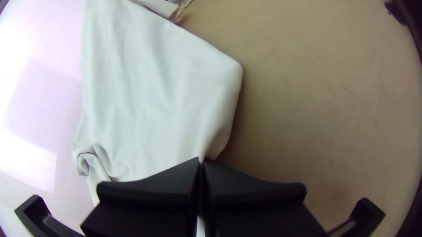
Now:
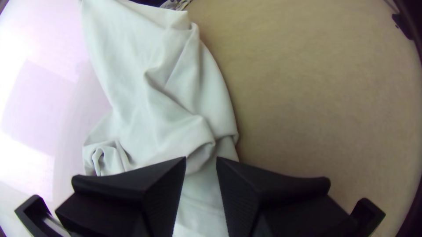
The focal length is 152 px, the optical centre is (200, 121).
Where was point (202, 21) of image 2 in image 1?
[204, 15]
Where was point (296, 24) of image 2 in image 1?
[289, 13]
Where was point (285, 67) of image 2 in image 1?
[278, 49]
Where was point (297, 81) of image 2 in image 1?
[289, 60]
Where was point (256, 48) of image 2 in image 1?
[252, 35]
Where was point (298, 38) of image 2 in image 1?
[290, 24]
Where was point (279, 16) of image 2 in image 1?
[274, 7]
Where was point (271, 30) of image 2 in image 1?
[266, 19]
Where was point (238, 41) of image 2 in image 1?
[236, 31]
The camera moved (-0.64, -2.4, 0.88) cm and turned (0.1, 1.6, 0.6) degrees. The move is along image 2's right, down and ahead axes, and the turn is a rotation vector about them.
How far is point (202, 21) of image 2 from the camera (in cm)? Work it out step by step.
Same point in image 1: (204, 15)
Lens distortion: too large to triangulate
Estimated depth: about 26.6 cm
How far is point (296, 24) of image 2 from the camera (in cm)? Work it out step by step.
Same point in image 1: (289, 13)
Lens distortion: too large to triangulate
Estimated depth: about 12.8 cm
